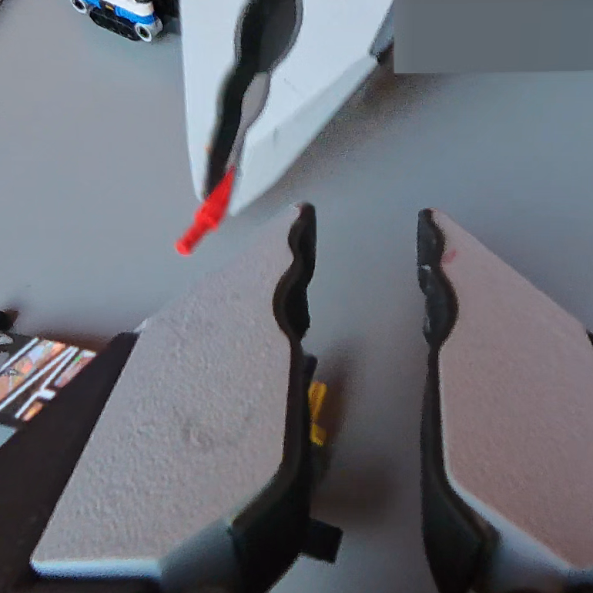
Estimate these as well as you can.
Say the depth of point <242, 417>. (in inches) Leave out the unit. 3.3
Which is at a greater distance from the camera, point <92, 365> or point <343, 541>? point <343, 541>
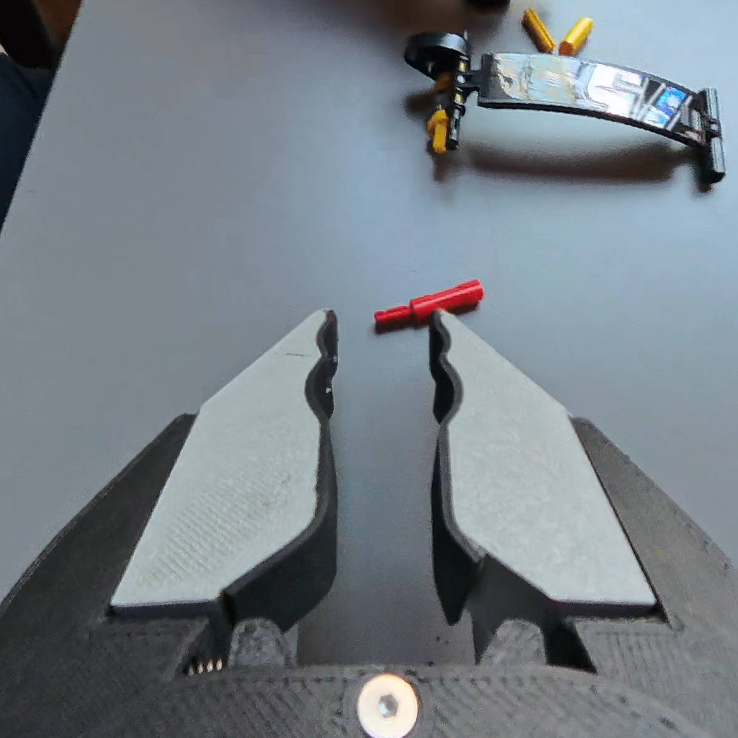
Say the depth of point <206, 576>. (in inches) Leave out the unit. 2.6
Which is at a greater distance from the camera, point <54, 549> or point <341, 620>? point <341, 620>
